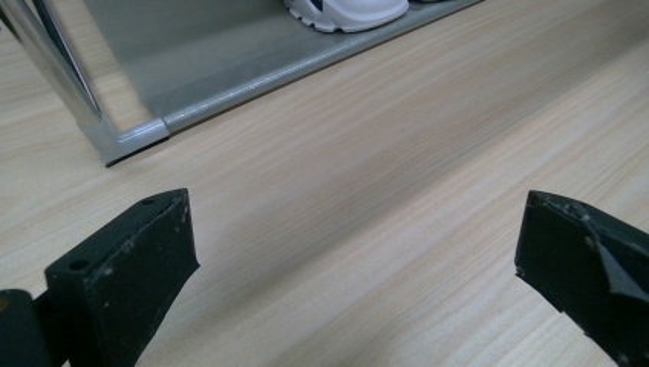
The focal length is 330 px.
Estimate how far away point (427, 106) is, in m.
0.213
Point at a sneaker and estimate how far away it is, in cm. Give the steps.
Position in the image: (352, 16)
Edge pixels: (294, 16), (400, 16)
Apparent size = 400 - 294 = 106 px
True size ≈ 7.6 cm
Distance from the camera = focal length · true size / apparent size = 330 · 7.6 / 106 = 23.7 cm
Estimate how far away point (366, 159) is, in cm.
18.8
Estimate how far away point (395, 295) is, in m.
0.150
